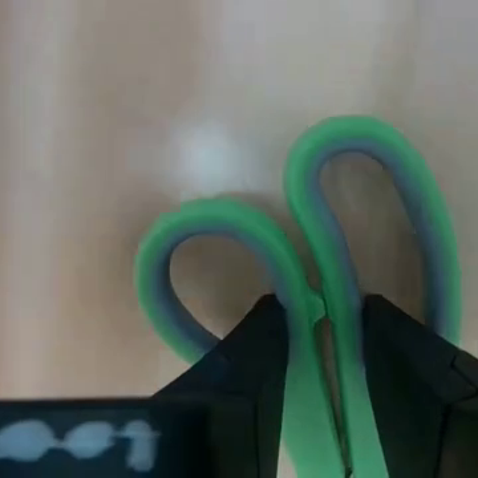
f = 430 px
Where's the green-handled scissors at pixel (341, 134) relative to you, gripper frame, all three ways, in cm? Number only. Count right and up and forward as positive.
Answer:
[0.2, 4.5, 0.4]
